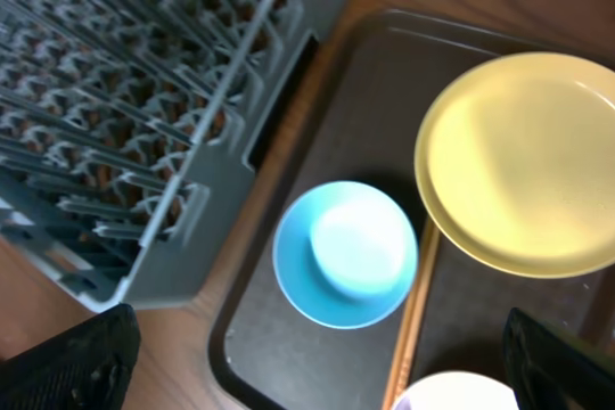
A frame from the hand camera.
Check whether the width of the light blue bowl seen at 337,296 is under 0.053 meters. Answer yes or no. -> No
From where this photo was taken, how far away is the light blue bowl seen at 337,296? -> 33.8 centimeters
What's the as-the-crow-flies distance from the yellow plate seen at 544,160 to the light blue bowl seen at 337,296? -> 21.4 centimeters
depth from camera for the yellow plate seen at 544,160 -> 31.1 centimeters
